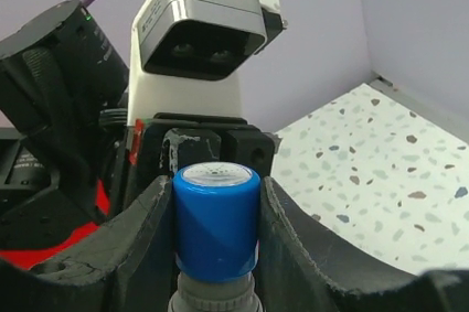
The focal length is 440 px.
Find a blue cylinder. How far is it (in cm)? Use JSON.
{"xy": [217, 194], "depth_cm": 12.4}
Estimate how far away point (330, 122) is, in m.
0.756
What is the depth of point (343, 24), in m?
0.774
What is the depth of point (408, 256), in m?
0.522
